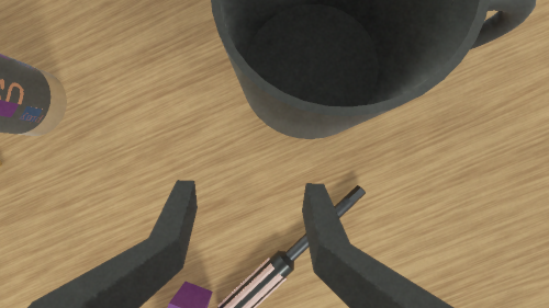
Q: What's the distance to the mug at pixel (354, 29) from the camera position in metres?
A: 0.191 meters
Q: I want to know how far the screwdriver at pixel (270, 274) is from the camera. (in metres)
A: 0.176 meters
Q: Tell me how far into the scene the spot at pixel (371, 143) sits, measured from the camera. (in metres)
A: 0.194 meters
